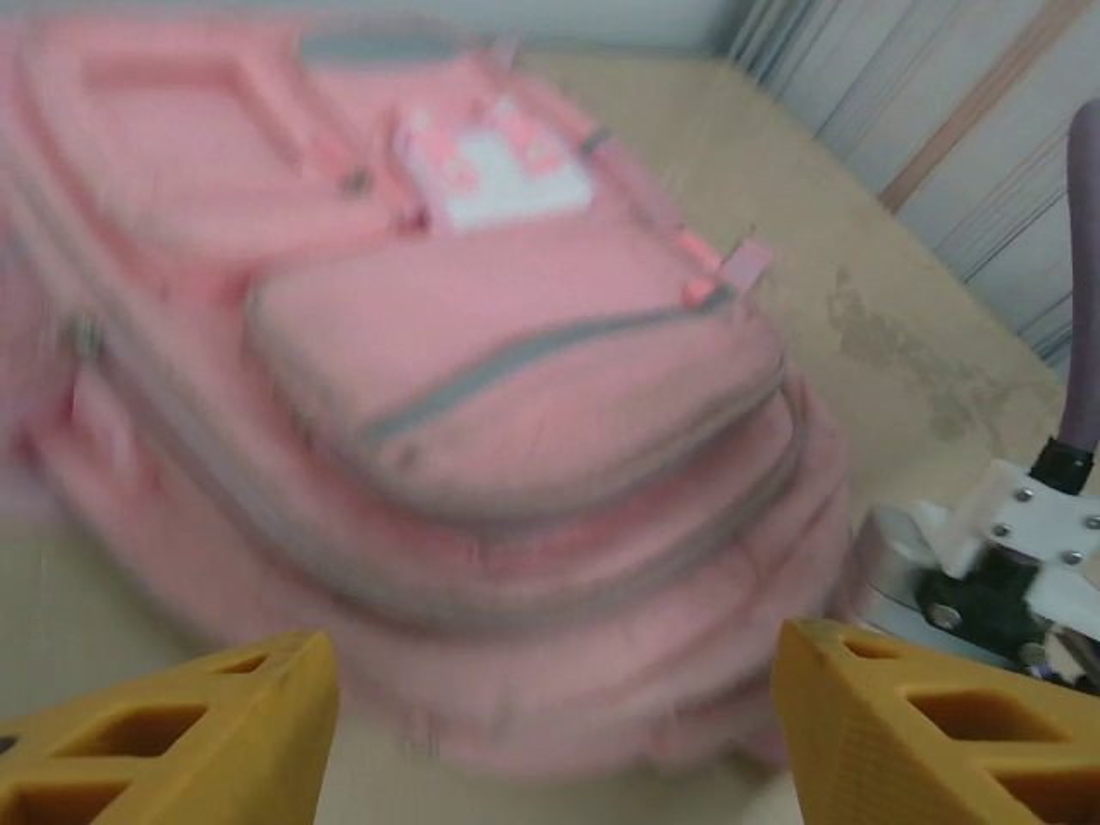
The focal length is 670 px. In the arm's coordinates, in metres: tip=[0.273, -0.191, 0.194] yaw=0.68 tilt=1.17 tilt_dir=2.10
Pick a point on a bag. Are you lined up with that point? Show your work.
Bag: pixel (421, 394)
Going straight down, the gripper lands at: (394, 794)
Offset right in the picture ≈ -0.013 m, ignoring height (the point only appears right of the landing spot because of the viewpoint)
Offset up in the picture ≈ 0.117 m
Picture right, in the arm's axes = (cos(yaw), sin(yaw)) = (cos(0.68), sin(0.68)) = (0.778, 0.629)
Picture up, in the arm's axes = (-sin(yaw), cos(yaw)) = (-0.629, 0.778)
Move = offset right * picture right + offset up * picture up = -0.013 * (0.778, 0.629) + 0.117 * (-0.629, 0.778) = (-0.084, 0.083) m
New position = tip + move = (0.273, -0.191) + (-0.084, 0.083) = (0.189, -0.108) m
Length of the move = sqrt((-0.084)^2 + 0.083^2) = 0.118 m
Lined up (within 0.02 m)? 0.118 >= 0.02, so no
